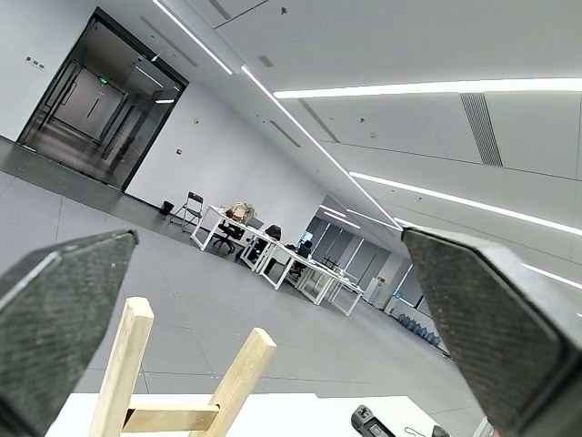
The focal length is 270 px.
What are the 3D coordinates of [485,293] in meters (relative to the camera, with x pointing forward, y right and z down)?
(0.063, 0.046, 0.015)

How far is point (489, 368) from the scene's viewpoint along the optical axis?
6.4 cm

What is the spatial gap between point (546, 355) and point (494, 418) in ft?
0.074

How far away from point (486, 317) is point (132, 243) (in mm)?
98

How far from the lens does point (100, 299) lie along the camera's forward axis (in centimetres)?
7.1

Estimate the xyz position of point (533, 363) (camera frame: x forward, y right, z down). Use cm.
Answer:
(5.4, 4.9, 2.7)

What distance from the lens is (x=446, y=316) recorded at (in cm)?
7.5

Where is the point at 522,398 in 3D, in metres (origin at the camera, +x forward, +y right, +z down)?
(0.056, 0.049, 0.036)

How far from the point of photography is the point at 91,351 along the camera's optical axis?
72 mm

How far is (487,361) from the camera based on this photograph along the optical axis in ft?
0.210

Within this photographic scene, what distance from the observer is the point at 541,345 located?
52mm

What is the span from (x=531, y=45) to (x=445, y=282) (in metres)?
2.401

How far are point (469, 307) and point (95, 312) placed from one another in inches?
3.63

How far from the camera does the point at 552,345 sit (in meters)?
0.051

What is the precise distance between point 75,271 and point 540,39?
2.428 meters

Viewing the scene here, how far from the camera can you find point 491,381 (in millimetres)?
63

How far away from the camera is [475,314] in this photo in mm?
66
